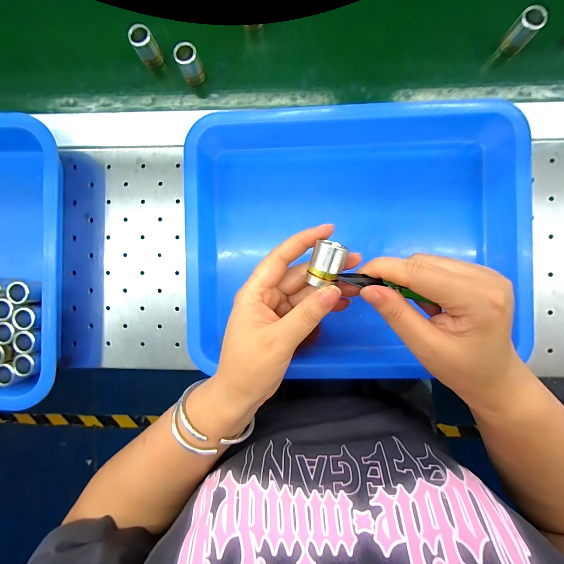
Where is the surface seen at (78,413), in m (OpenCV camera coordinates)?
(-0.765, 0.494, 1.003)

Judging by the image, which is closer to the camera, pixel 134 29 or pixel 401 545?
pixel 401 545

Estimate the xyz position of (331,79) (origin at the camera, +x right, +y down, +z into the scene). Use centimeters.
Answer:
(5.4, -22.3, 29.3)

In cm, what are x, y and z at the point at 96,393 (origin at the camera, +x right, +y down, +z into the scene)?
(-69.9, 41.9, 100.3)

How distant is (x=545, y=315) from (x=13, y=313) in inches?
21.63

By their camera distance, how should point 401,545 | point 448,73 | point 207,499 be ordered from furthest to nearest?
point 448,73
point 207,499
point 401,545

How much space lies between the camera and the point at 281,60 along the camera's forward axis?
297 mm

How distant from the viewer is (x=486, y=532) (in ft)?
0.54

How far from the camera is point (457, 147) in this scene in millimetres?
267

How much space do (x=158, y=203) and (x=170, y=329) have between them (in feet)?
0.46

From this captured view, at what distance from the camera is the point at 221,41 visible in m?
0.31

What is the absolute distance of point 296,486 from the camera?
0.630 feet

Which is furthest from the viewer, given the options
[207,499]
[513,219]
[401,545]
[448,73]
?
[448,73]

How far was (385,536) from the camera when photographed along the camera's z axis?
0.553 feet

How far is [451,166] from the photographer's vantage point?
275 mm

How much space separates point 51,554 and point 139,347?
16.4 cm

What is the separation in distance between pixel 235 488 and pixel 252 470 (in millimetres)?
16

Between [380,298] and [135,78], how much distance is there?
36.4 cm

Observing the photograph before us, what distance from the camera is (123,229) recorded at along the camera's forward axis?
0.975ft

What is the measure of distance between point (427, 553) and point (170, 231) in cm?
33.3

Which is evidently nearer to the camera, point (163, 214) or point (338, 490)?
point (338, 490)

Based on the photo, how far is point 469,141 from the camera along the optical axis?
265mm

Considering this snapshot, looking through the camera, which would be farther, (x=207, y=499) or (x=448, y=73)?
(x=448, y=73)
